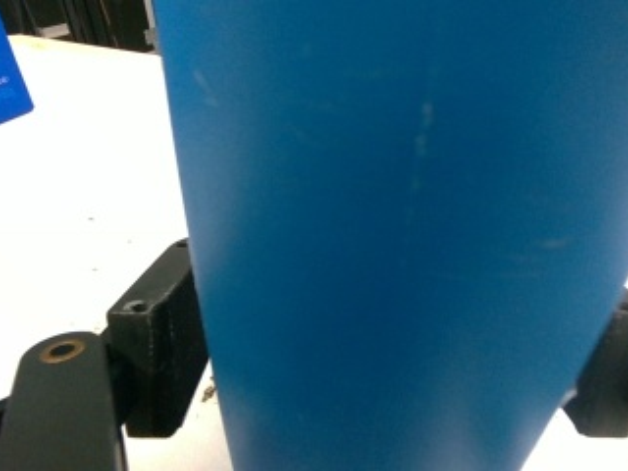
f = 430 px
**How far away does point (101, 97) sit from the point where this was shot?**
approx. 14.1 in

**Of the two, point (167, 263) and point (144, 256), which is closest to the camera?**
point (167, 263)

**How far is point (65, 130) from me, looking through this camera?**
approx. 12.1 in

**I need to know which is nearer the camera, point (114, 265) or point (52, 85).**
point (114, 265)

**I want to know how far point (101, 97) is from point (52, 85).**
approx. 2.4 in

